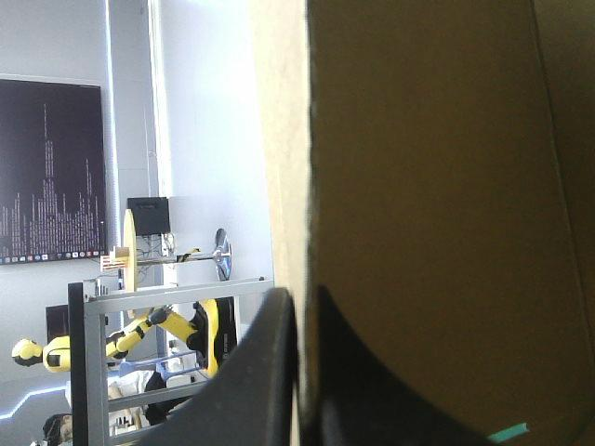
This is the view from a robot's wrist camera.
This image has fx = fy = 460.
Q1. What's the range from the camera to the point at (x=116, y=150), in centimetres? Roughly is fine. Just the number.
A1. 505

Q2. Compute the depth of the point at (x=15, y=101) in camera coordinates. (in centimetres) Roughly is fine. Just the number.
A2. 475

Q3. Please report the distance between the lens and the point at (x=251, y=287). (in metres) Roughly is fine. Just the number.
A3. 2.23

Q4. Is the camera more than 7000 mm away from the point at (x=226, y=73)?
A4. No.

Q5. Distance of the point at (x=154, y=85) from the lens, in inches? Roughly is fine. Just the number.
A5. 207

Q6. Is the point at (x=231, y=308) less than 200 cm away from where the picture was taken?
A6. No.

